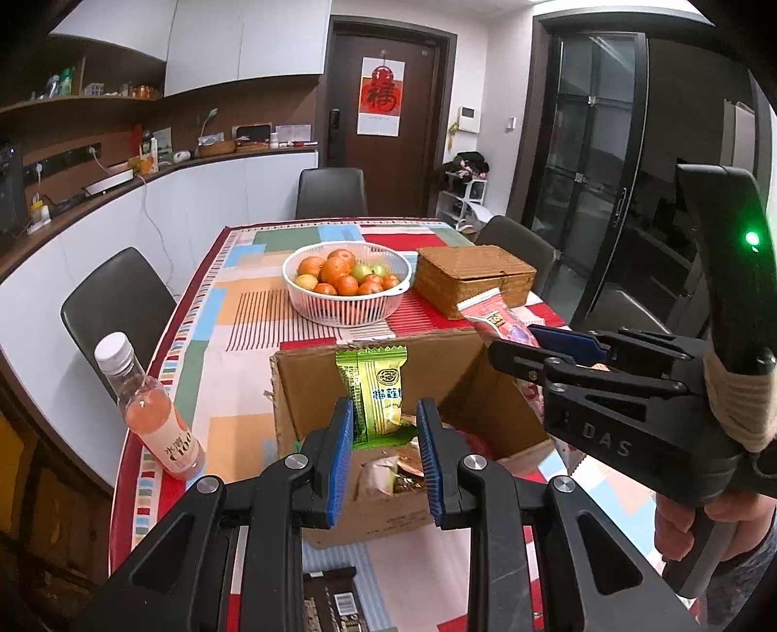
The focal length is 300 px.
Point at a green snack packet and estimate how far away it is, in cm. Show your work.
Location: (375, 388)
Opposite edges: (370, 347), (382, 443)
Apparent size = sqrt((382 - 370)^2 + (443 - 347)^2) = 97 px
Physical size: about 4.0 cm
Distance from the camera = focal length * physical size / apparent size = 300 * 4.0 / 97 = 12.4 cm
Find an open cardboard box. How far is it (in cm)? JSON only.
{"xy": [380, 505], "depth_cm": 16.8}
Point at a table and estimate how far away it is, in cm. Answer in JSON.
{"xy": [233, 311], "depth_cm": 55.9}
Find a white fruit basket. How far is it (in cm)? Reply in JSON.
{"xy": [347, 281], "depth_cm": 52.7}
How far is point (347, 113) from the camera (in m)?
1.824
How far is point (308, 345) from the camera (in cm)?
50.0
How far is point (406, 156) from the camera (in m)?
2.170
